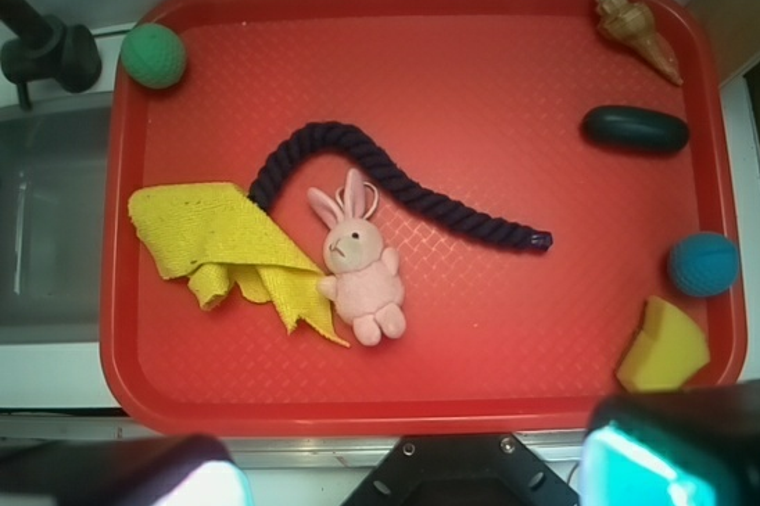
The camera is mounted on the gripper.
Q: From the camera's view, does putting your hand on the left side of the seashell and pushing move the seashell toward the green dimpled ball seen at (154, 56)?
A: no
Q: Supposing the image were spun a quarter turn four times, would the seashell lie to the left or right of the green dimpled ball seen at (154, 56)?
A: right
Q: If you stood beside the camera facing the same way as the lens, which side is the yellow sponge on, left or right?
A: right
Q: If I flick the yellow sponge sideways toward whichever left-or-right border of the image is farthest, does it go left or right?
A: left
